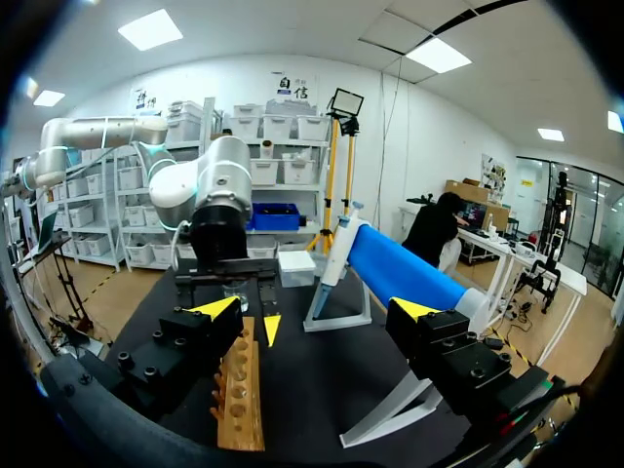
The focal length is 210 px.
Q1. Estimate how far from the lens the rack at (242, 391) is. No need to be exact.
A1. Roughly 19 cm.

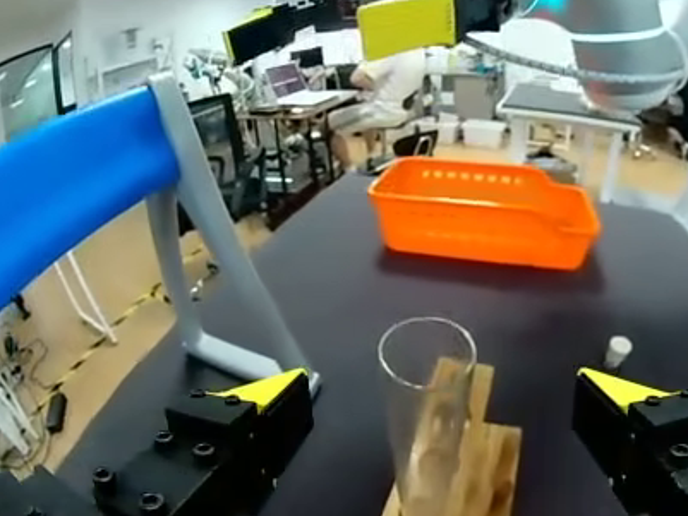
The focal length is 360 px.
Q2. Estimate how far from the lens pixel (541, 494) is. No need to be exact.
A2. Roughly 19 cm.

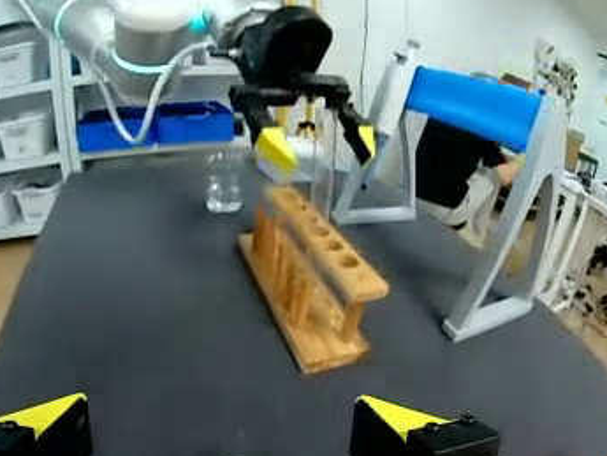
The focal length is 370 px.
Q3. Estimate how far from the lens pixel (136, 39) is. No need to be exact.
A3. Roughly 38 cm.

